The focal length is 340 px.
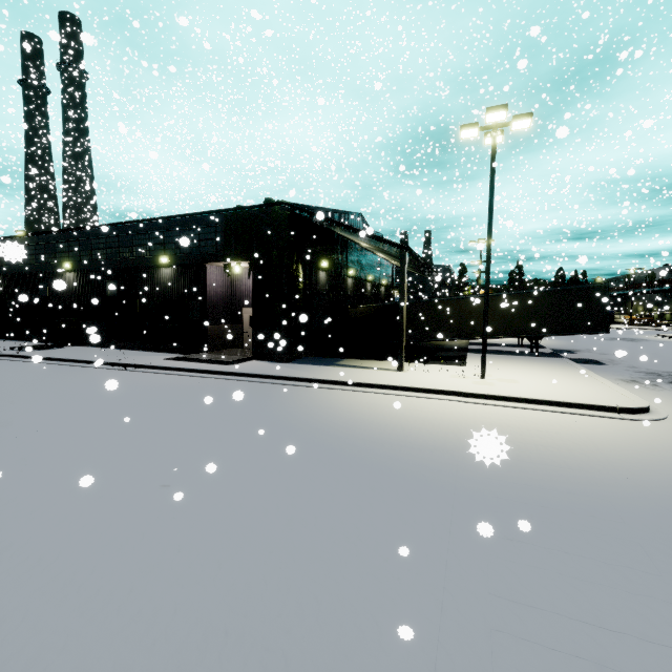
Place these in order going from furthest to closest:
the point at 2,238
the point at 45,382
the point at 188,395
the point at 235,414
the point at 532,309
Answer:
the point at 2,238 → the point at 532,309 → the point at 45,382 → the point at 188,395 → the point at 235,414

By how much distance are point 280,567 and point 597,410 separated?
1043 cm

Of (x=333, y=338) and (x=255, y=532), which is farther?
(x=333, y=338)

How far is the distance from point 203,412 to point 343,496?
232 inches

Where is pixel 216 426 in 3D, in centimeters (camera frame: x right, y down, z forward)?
(-305, 233, 860)

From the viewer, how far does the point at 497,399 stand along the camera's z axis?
11.0 m

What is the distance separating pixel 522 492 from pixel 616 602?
6.94 feet

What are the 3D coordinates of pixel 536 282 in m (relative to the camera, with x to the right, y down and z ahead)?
(47.07, -12.48, 79.06)

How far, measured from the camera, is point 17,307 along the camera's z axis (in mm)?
24109

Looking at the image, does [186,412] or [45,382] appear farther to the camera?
[45,382]

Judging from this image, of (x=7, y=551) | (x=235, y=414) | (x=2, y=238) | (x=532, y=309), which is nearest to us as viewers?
(x=7, y=551)

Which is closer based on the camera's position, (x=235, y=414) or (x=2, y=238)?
(x=235, y=414)

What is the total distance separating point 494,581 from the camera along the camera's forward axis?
380 cm

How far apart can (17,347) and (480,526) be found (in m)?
27.4

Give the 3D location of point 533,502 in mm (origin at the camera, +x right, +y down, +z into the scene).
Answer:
(3166, 2662, 5375)

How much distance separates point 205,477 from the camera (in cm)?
605

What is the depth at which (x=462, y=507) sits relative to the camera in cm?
521

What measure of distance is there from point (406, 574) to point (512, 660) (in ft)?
3.89

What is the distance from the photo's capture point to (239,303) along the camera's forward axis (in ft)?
66.8

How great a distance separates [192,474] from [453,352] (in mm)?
23360

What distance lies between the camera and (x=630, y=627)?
3270 mm

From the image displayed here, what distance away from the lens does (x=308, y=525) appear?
15.5 feet

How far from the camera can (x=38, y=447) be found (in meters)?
7.24
